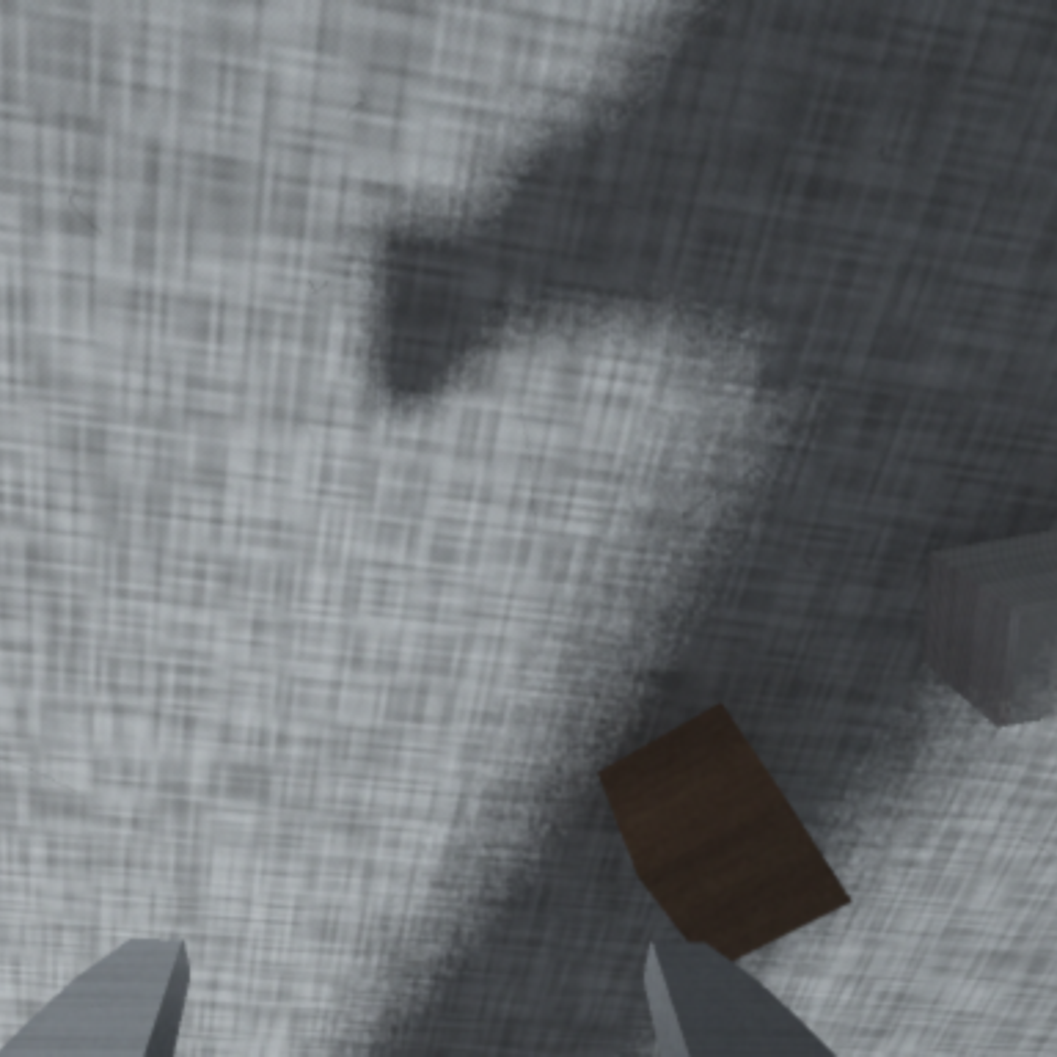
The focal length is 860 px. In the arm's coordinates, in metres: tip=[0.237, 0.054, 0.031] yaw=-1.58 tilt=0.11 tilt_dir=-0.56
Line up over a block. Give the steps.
Block: pixel (719, 838)
Spot straight below the gripper: (394, 621)
Gap right in the image: about 0.074 m
Gap up in the image: about -0.038 m
Image right, in the arm's axes = (cos(yaw), sin(yaw)) = (cos(-1.58), sin(-1.58)) = (-0.009, -1.000)
Image up, in the arm's axes = (-sin(yaw), cos(yaw)) = (1.000, -0.009)
Move = gap right * image right + gap up * image up = 0.074 * (-0.009, -1.000) + (-0.038) * (1.000, -0.009) = (-0.039, -0.074) m
New position = tip + move = (0.237, 0.054) + (-0.039, -0.074) = (0.198, -0.020) m
Length of the move = sqrt((-0.039)^2 + (-0.074)^2) = 0.084 m
Lined up before the move (within 0.02 m)? 0.084 >= 0.02, so no
